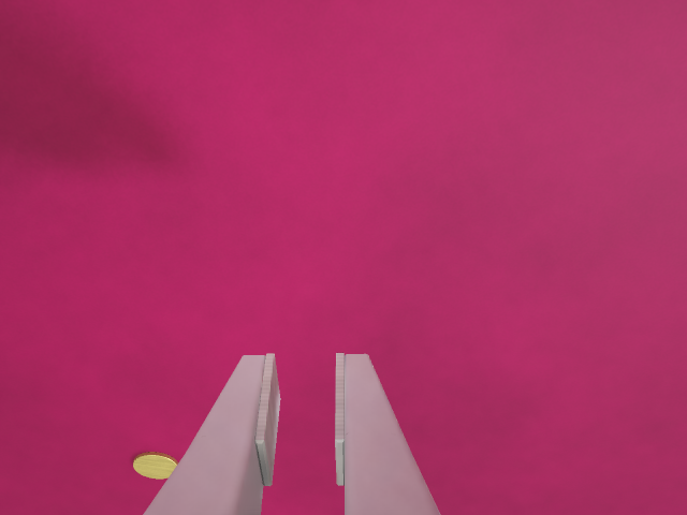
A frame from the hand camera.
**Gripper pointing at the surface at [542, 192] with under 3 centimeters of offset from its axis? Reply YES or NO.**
NO

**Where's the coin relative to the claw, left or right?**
Left

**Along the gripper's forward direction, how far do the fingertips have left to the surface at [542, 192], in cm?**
7 centimeters

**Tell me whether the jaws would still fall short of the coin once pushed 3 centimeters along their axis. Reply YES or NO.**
YES

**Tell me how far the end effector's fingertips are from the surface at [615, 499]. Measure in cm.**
25 centimeters

